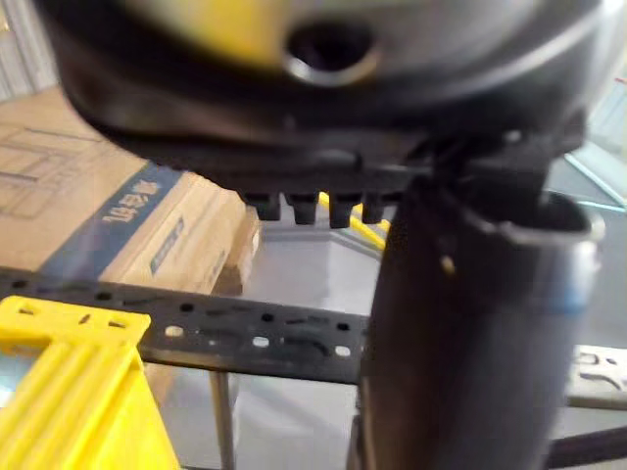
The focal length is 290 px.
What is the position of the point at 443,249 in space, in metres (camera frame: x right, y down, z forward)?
(0.018, 0.000, 0.046)

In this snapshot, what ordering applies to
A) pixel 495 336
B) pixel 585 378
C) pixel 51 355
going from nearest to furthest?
pixel 495 336 → pixel 51 355 → pixel 585 378

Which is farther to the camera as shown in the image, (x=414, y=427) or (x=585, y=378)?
(x=585, y=378)

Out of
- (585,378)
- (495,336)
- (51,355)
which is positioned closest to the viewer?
(495,336)

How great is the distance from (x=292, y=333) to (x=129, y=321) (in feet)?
0.39

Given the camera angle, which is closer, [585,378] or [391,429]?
[391,429]

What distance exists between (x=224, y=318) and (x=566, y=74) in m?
0.23

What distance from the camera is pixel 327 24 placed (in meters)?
0.04

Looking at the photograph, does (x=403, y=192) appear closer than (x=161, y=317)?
Yes

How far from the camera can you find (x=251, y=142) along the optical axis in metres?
0.05

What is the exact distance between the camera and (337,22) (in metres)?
0.04

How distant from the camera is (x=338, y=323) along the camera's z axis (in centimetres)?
24.5

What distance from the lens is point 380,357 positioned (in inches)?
2.37

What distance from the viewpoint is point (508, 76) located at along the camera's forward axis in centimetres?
4.1

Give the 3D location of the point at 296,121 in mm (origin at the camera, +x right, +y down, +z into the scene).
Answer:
(-5, -20, 45)

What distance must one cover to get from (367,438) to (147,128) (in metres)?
0.08

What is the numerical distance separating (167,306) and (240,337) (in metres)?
0.06

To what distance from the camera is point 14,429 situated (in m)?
0.15

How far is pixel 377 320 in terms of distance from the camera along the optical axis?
0.203 ft

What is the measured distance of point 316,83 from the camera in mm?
42

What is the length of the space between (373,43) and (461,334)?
43 millimetres

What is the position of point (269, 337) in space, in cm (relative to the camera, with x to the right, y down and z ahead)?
(-4.4, 6.7, 22.6)

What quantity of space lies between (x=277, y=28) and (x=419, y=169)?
32mm
